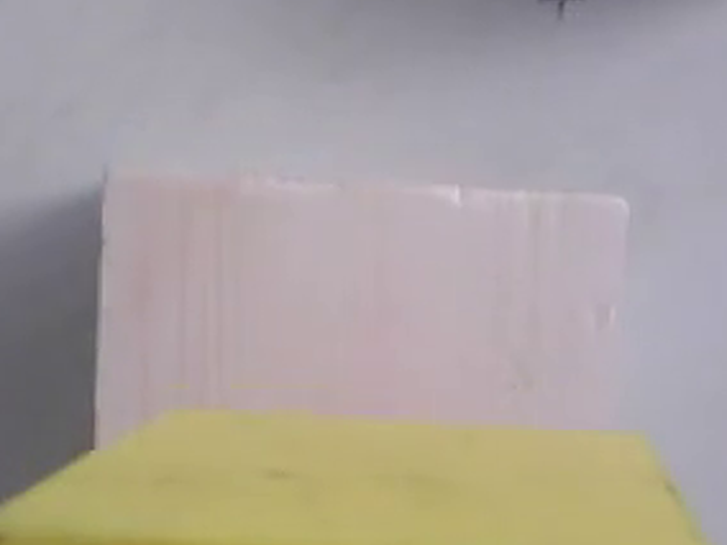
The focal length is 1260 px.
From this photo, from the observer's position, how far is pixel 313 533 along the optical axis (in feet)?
0.30

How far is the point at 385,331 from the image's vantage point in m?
0.19

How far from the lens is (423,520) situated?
9.8 cm

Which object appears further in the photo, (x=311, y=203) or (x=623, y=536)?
(x=311, y=203)

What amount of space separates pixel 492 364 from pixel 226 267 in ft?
0.14

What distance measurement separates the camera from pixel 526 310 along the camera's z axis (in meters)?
0.19

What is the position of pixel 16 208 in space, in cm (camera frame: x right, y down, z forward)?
(-7.1, -1.3, 25.9)

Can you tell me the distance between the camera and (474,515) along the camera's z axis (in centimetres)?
10.1

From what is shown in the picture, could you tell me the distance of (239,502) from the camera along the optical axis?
101mm

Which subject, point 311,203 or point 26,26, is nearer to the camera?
point 311,203

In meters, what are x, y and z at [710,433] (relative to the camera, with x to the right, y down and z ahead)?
(0.077, 0.036, 0.280)

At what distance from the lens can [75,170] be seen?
260 mm

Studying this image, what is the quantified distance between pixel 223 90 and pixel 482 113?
0.06m

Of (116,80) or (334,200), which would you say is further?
(116,80)

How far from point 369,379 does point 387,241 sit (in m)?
0.02

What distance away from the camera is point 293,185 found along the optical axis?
18.7 centimetres

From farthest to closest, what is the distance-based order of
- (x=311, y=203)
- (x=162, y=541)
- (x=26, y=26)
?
(x=26, y=26) > (x=311, y=203) > (x=162, y=541)

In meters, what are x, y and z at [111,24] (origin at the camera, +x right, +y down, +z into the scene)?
(-0.051, -0.051, 0.260)

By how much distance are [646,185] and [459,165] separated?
41mm

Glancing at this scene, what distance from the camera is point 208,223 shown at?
18.6cm

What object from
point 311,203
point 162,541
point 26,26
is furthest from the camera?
point 26,26

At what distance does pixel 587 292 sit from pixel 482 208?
21mm

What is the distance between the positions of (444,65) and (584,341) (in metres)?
0.09
